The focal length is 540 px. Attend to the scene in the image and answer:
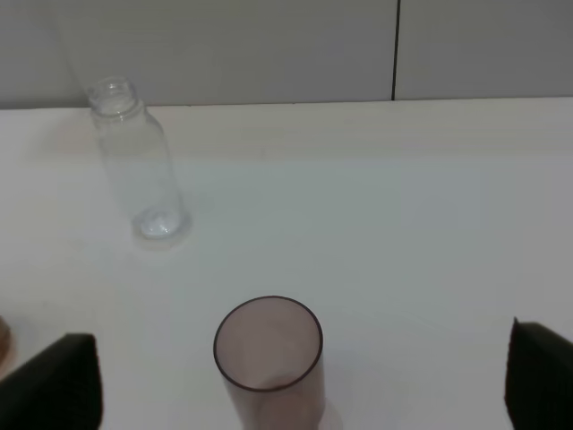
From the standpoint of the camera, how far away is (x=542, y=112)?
2.213ft

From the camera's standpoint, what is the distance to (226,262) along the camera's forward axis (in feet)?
1.705

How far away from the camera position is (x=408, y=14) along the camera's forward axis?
2.119 ft

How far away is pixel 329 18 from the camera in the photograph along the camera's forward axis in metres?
0.656

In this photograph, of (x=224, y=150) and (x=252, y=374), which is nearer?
(x=252, y=374)

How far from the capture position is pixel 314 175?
611 mm

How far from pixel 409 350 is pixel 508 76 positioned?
428 mm

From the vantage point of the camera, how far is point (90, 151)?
0.667m

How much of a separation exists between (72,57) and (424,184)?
0.472 m

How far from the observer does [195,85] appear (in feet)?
2.409

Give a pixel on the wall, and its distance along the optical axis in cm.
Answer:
(269, 45), 68.5 cm

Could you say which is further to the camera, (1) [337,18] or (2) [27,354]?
(1) [337,18]

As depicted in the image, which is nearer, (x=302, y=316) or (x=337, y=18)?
(x=302, y=316)

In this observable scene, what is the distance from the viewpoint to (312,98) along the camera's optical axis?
741mm

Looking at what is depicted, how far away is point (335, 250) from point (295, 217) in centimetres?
6.2

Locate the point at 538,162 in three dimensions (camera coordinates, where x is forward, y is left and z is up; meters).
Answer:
(0.600, -0.272, 0.058)

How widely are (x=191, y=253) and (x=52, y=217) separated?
168 mm

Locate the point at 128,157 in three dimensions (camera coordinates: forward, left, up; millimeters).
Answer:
(493, 144, 53)
